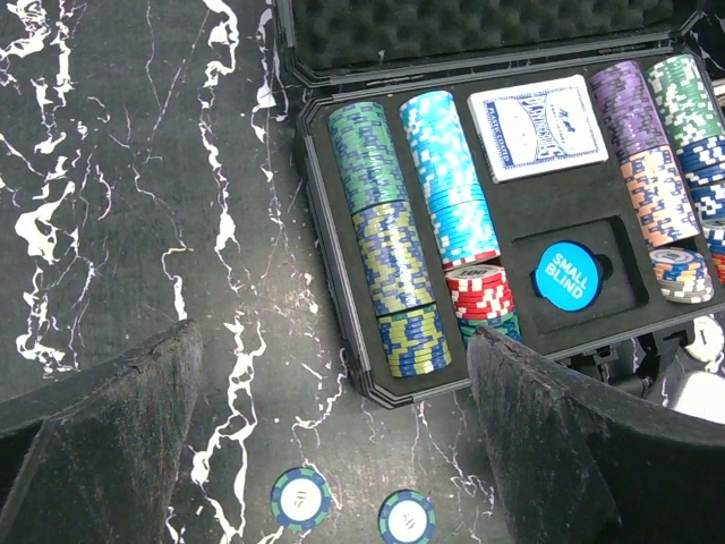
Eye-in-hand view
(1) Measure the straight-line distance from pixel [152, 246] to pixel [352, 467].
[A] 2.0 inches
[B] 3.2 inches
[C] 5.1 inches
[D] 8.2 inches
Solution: D
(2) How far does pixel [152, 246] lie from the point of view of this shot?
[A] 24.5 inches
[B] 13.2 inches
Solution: B
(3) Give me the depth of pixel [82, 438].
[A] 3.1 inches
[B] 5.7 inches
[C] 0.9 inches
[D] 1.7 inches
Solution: A
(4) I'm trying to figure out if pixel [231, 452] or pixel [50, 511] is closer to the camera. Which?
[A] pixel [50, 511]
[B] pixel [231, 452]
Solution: A
